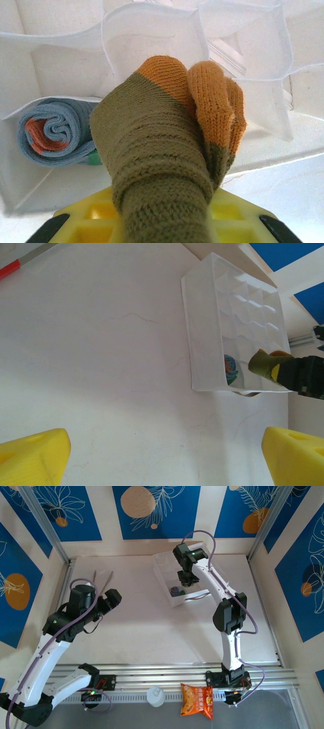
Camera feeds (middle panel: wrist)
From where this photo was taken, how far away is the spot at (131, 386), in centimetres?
Approx. 39.7 cm.

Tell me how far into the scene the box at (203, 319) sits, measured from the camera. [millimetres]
Approx. 463 mm.

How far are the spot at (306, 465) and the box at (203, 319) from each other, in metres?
Approx. 0.423 m.

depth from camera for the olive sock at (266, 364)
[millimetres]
Approx. 418 mm.

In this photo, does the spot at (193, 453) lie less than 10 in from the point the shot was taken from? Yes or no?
No.

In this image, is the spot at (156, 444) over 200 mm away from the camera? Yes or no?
Yes.

